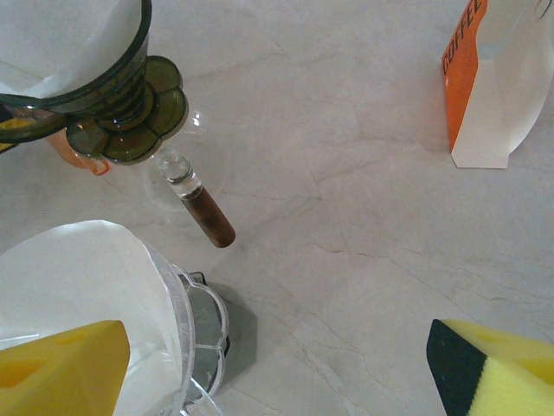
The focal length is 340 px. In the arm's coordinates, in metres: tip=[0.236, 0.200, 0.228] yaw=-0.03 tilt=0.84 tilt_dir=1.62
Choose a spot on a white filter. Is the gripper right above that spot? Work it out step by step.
White filter: at (82, 278)
Where the gripper would land: (300, 341)
Gap right in the picture ≈ -0.096 m
Gap up in the picture ≈ 0.027 m
Picture right, in the arm's axes = (cos(yaw), sin(yaw)) = (cos(-0.03), sin(-0.03)) = (1.000, -0.030)
Picture up, in the arm's axes = (-sin(yaw), cos(yaw)) = (0.030, 1.000)
Move = gap right · picture right + gap up · picture up = -0.096 · (1.000, -0.030) + 0.027 · (0.030, 1.000) = (-0.095, 0.030) m
Goal = tip + move = (0.236, 0.200) + (-0.095, 0.030) = (0.141, 0.230) m
Distance to move = √((-0.095)² + 0.030²) = 0.100 m
Lined up (within 0.02 m)? 0.100 ≥ 0.02, so no
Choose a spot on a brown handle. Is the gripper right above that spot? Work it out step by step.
Brown handle: at (208, 217)
Where the gripper would land: (300, 341)
Gap right in the picture ≈ -0.067 m
Gap up in the picture ≈ 0.091 m
Picture right, in the arm's axes = (cos(yaw), sin(yaw)) = (cos(-0.03), sin(-0.03)) = (1.000, -0.030)
Picture up, in the arm's axes = (-sin(yaw), cos(yaw)) = (0.030, 1.000)
Move = gap right · picture right + gap up · picture up = -0.067 · (1.000, -0.030) + 0.091 · (0.030, 1.000) = (-0.064, 0.093) m
Goal = tip + move = (0.236, 0.200) + (-0.064, 0.093) = (0.172, 0.293) m
Distance to move = √((-0.064)² + 0.093²) = 0.113 m
Lined up (within 0.02 m)? 0.113 ≥ 0.02, so no
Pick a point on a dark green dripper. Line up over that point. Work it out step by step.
Dark green dripper: at (95, 78)
Where the gripper would land: (300, 341)
Gap right in the picture ≈ -0.097 m
Gap up in the picture ≈ 0.129 m
Picture right, in the arm's axes = (cos(yaw), sin(yaw)) = (cos(-0.03), sin(-0.03)) = (1.000, -0.030)
Picture up, in the arm's axes = (-sin(yaw), cos(yaw)) = (0.030, 1.000)
Move = gap right · picture right + gap up · picture up = -0.097 · (1.000, -0.030) + 0.129 · (0.030, 1.000) = (-0.093, 0.132) m
Goal = tip + move = (0.236, 0.200) + (-0.093, 0.132) = (0.143, 0.332) m
Distance to move = √((-0.093)² + 0.132²) = 0.161 m
Lined up before the move (within 0.02 m)? 0.161 ≥ 0.02, so no
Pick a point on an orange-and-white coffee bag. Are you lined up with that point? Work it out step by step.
Orange-and-white coffee bag: at (498, 78)
Where the gripper would land: (300, 341)
Gap right in the picture ≈ 0.216 m
Gap up in the picture ≈ 0.250 m
Picture right, in the arm's axes = (cos(yaw), sin(yaw)) = (cos(-0.03), sin(-0.03)) = (1.000, -0.030)
Picture up, in the arm's axes = (-sin(yaw), cos(yaw)) = (0.030, 1.000)
Move = gap right · picture right + gap up · picture up = 0.216 · (1.000, -0.030) + 0.250 · (0.030, 1.000) = (0.224, 0.244) m
Goal = tip + move = (0.236, 0.200) + (0.224, 0.244) = (0.460, 0.444) m
Distance to move = √(0.224² + 0.244²) = 0.331 m
Lined up (within 0.02 m)? 0.331 ≥ 0.02, so no
